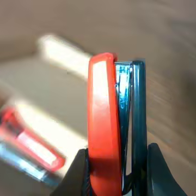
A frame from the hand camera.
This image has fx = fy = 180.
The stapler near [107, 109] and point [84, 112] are 9.9 inches apart.
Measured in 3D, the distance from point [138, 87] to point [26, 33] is 14.3 inches.
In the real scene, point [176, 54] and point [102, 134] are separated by 12.7 inches, point to point.
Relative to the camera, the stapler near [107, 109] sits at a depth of 3.3 inches.
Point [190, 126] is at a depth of 12.2 inches.
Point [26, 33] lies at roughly 14.9 inches from the camera.
